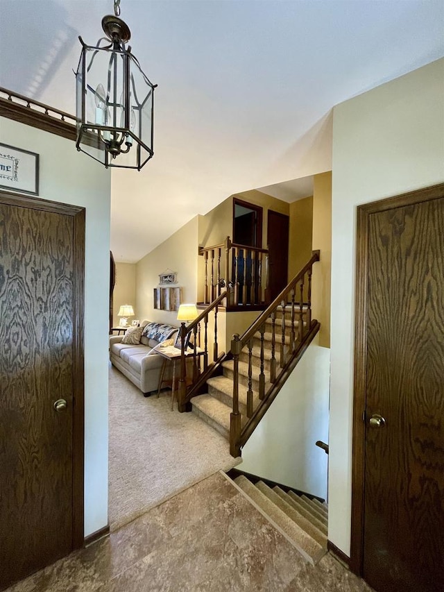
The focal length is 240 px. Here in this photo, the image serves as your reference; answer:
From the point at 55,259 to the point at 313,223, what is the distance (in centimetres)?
286

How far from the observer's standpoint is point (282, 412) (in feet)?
8.95

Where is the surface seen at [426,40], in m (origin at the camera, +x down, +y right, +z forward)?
(-1.18, 0.94, 1.11)

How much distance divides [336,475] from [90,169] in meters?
2.37

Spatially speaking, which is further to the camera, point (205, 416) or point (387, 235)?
point (205, 416)

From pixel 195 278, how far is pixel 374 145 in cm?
325

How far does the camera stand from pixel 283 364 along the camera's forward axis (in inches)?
109

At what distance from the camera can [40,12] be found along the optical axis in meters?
1.08

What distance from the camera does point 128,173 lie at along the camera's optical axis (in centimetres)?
293

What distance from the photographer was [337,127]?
1511 millimetres

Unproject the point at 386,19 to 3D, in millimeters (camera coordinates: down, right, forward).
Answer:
(-1216, 723, 1062)

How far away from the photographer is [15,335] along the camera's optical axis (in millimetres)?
1235

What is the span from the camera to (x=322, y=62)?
1.28 metres

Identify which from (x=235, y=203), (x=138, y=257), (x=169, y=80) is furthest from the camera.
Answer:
(x=138, y=257)

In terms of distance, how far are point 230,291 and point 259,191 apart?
2.24 m

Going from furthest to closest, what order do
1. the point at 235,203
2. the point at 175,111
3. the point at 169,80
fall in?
1. the point at 235,203
2. the point at 175,111
3. the point at 169,80

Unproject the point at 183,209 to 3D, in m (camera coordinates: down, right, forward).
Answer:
(-1.43, -0.64, 3.98)

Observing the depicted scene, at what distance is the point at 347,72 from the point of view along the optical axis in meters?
1.31

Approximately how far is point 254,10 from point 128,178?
2.40 m

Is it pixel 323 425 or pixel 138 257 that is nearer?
pixel 323 425

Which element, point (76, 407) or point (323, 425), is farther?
point (323, 425)

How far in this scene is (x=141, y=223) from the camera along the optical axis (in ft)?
14.9

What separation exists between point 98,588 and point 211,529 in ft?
2.13
